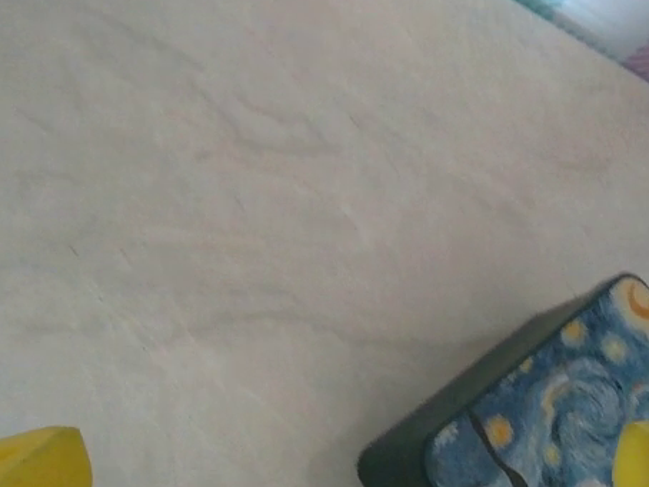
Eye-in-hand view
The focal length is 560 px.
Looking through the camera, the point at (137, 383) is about 267mm away.
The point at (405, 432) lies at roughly 262mm from the camera.
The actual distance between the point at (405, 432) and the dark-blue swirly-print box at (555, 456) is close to 67mm.
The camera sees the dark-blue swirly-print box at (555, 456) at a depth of 239mm.
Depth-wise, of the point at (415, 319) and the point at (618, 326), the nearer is the point at (618, 326).
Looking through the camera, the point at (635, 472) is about 86mm away.
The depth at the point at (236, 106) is 344mm.
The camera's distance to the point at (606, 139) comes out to 454mm.
